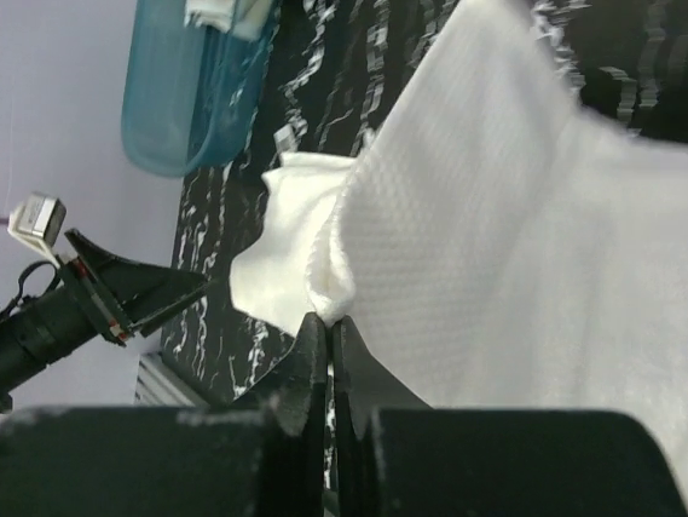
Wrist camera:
Along the camera's viewing axis, pixel (259, 183) is 586 millimeters out.
In this image, the depth of pixel (131, 250) is roughly 736 millimeters.
Pixel (463, 428) has a depth from the camera of 34 millimeters.
Pixel (354, 75) is more remote from the camera than pixel (281, 513) by 435 millimeters.
From where the picture was taken, pixel (302, 138) is about 534 millimeters away.
The Euclidean distance from pixel (463, 428) to pixel (131, 250) measures 782 millimeters.
As the crow flies, pixel (354, 75) to pixel (218, 151) is 191 millimeters.
The distance from pixel (302, 138) to pixel (281, 513) is 513 millimeters.
